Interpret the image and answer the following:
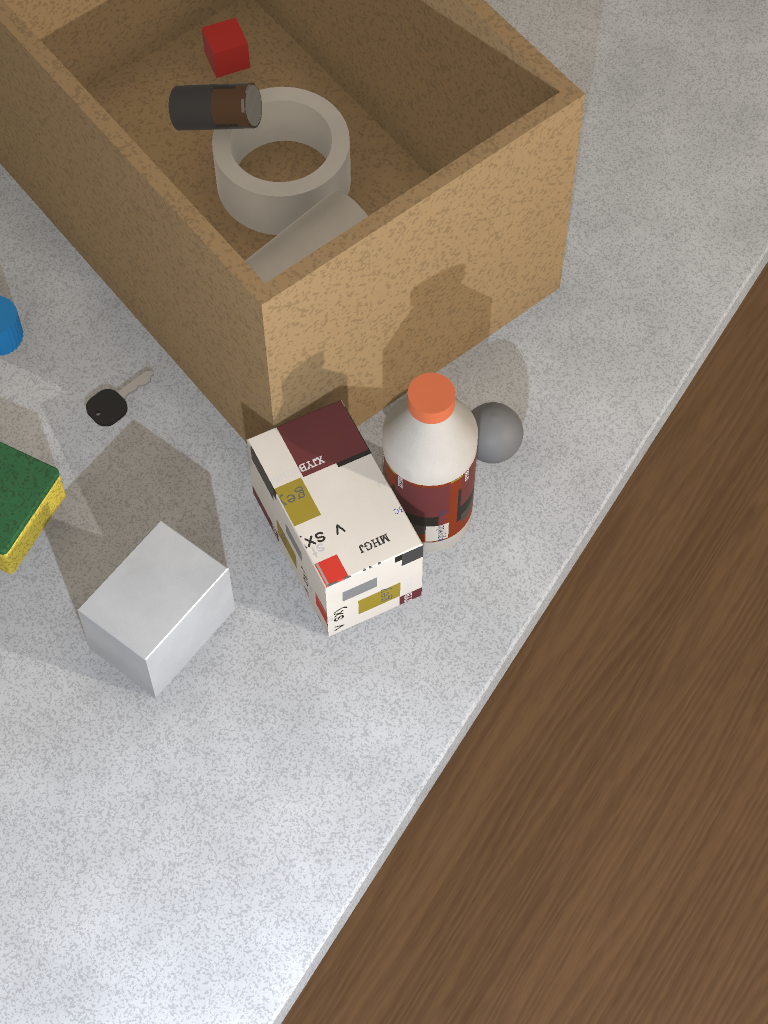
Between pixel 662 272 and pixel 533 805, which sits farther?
pixel 533 805

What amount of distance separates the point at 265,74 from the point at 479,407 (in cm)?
36.3

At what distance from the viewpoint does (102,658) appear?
1.36 metres

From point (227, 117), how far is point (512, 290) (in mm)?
244

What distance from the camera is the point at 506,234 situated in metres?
1.37

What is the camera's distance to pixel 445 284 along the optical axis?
53.84 inches

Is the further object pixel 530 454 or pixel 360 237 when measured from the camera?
pixel 530 454

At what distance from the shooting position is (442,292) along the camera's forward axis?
1.37m

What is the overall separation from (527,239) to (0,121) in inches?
15.71

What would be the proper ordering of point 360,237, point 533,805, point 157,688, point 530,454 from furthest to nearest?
point 533,805 > point 530,454 > point 157,688 > point 360,237

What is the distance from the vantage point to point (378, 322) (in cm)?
134.3

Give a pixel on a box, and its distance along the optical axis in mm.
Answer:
[157, 608], 1303 mm

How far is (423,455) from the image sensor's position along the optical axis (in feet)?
4.22

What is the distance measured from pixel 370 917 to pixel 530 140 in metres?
0.89

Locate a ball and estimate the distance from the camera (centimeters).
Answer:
(497, 432), 139.1 centimeters

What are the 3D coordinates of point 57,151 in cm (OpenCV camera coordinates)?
(-22.6, -24.9, 139.9)

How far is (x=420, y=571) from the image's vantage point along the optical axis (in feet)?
4.41

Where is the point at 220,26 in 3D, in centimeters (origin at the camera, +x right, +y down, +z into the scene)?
(-12.7, -37.7, 157.2)

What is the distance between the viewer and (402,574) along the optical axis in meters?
1.33
